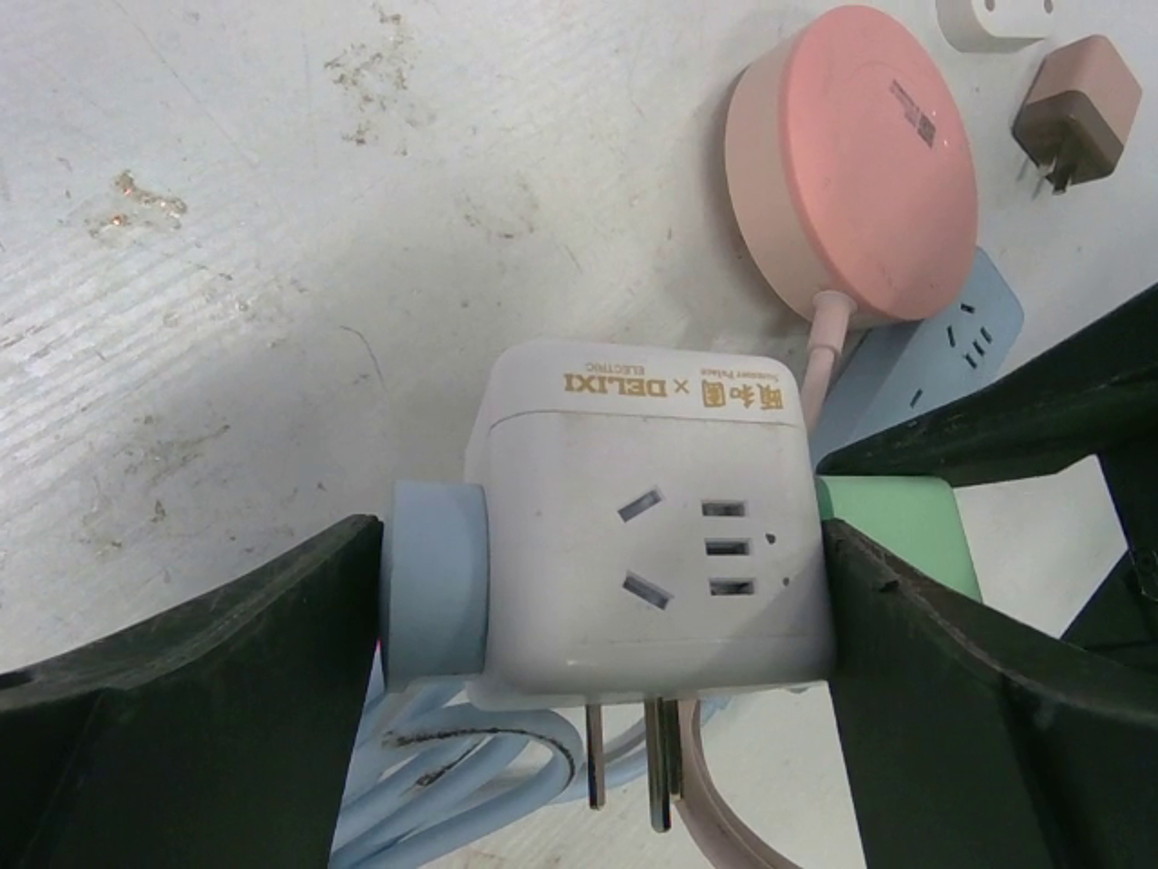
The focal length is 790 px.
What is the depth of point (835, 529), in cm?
13.5
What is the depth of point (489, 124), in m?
0.225
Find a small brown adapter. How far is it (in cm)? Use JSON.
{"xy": [1075, 116], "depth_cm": 31.3}
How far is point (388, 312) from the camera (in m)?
0.216
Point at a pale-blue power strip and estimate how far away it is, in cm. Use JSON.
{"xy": [921, 362], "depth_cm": 27.9}
